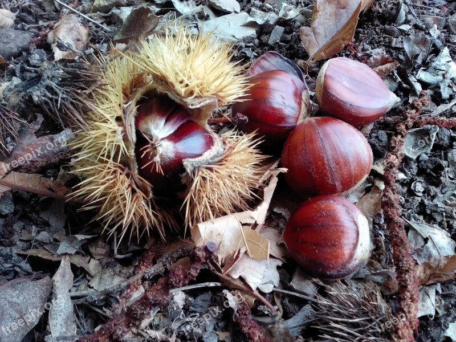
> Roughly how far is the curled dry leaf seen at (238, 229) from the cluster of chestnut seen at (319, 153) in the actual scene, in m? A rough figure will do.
0.04 metres
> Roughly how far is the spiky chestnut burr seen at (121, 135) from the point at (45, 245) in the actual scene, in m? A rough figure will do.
0.06 metres
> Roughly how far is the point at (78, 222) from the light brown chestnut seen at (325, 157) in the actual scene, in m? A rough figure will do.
0.10 metres
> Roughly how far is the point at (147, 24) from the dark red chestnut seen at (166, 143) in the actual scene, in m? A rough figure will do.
0.04 metres
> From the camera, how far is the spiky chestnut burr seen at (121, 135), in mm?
173 millimetres
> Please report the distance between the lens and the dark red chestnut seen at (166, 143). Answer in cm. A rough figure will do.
18 centimetres
